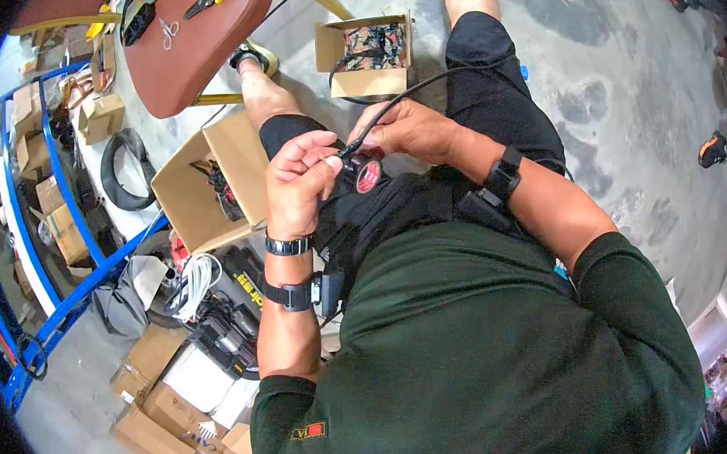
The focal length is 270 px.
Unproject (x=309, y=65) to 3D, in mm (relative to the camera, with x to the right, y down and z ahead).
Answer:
(-173, -503, 715)

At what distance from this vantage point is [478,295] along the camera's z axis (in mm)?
232

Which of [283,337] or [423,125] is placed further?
[283,337]

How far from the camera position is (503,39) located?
1.075ft

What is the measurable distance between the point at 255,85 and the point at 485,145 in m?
0.572

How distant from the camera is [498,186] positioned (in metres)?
0.280

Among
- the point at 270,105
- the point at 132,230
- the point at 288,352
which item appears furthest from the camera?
the point at 132,230

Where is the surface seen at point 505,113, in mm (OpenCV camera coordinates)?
(206, -164, 323)

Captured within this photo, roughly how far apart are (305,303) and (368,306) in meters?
0.092

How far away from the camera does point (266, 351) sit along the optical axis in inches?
12.53

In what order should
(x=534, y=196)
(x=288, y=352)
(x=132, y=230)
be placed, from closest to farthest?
(x=534, y=196), (x=288, y=352), (x=132, y=230)

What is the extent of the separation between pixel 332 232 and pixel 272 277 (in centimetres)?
17.7

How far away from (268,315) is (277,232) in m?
0.115

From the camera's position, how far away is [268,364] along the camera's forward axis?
0.316 metres

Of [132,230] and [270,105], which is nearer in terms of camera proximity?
[270,105]

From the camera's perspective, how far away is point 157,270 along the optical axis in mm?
1113

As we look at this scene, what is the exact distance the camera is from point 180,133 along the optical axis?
967 millimetres

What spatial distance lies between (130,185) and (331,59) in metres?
1.361

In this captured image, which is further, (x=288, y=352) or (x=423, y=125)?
(x=288, y=352)

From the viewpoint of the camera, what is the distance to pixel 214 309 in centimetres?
92.0

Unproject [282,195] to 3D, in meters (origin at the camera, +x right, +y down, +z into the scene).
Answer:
(-0.088, -0.034, 0.277)

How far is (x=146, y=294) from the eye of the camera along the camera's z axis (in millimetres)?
1029

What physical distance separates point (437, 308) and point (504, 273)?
0.084 m
